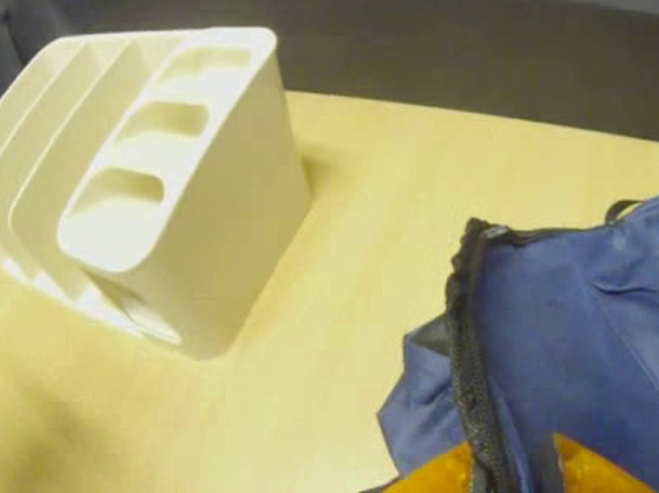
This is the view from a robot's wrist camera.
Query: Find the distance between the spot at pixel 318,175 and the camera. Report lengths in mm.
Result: About 584 mm
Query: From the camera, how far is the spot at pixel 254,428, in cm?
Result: About 40.4 cm
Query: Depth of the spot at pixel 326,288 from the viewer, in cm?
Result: About 47.9 cm
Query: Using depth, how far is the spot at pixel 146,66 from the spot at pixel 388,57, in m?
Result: About 0.275 m
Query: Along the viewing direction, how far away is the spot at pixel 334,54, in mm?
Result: About 628 mm
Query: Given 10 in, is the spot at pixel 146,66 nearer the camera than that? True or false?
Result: False
